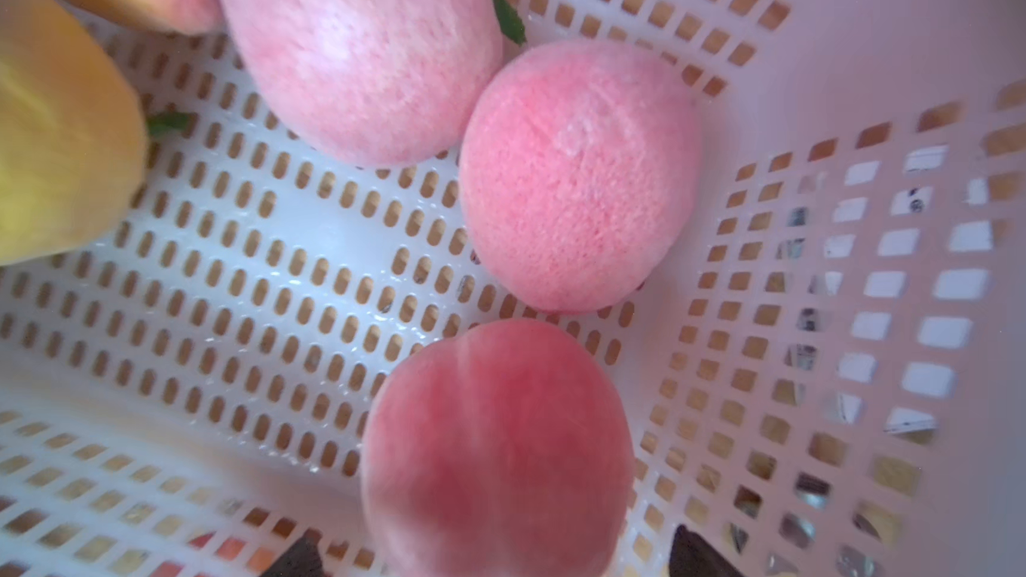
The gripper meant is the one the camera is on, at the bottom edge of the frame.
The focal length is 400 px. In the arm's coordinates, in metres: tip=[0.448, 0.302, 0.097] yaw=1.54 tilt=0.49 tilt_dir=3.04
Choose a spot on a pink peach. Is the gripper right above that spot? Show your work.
Pink peach: pixel (495, 463)
Where the gripper would land: (500, 555)
Gap right in the picture ≈ -0.001 m
Gap up in the picture ≈ 0.021 m
Picture right, in the arm's axes = (cos(yaw), sin(yaw)) = (cos(1.54), sin(1.54)) = (0.031, 1.000)
Picture up, in the arm's axes = (-sin(yaw), cos(yaw)) = (-1.000, 0.031)
Move = gap right · picture right + gap up · picture up = -0.001 · (0.031, 1.000) + 0.021 · (-1.000, 0.031) = (-0.021, 0.000) m
Target = tip + move = (0.448, 0.302) + (-0.021, 0.000) = (0.427, 0.302) m
Distance to move = √((-0.021)² + 0.000²) = 0.021 m
Lined up (within 0.02 m)? 0.021 ≥ 0.02, so no
